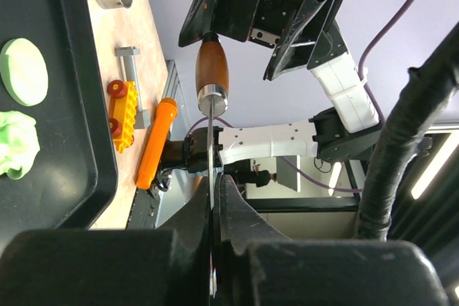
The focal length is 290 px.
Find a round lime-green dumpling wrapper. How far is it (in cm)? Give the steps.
Pixel: (21, 60)
Opposite edges: (16, 38), (31, 105)
Span in the image = sqrt((31 - 16)^2 + (105 - 38)^2) = 69 px
Physical span: about 6.2 cm
Distance from the camera = focal length * physical span / span in the image = 290 * 6.2 / 69 = 26.1 cm
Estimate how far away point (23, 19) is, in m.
0.279
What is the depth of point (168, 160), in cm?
62.3
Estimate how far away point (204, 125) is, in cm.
102.0
